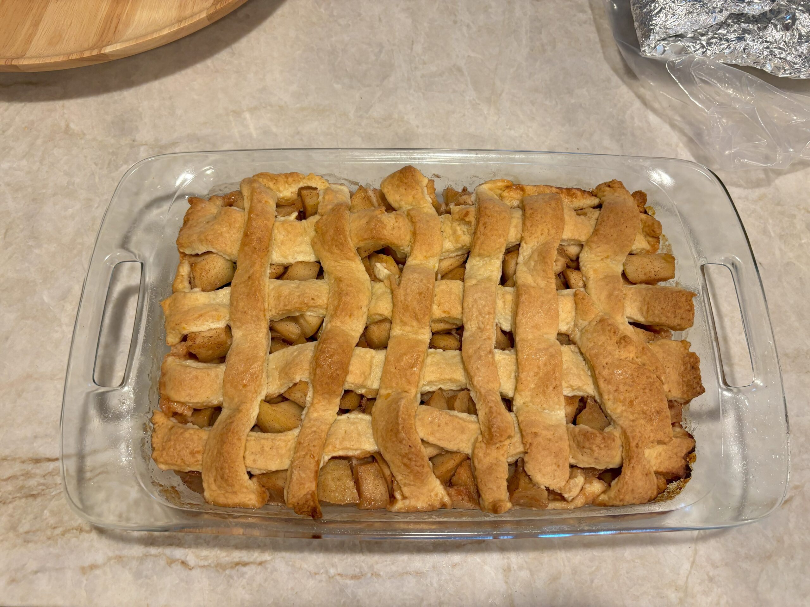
Tell me how long the lattice pastry crust at (423,349) is, end to end.
A: 10.5 in
B: 15.0 in
Answer: A
How far does the lattice pastry crust at (423,349) lie from the point of view of this shot?
A: 44.4 in
B: 13.2 in
C: 19.8 in
D: 29.6 in
Answer: B
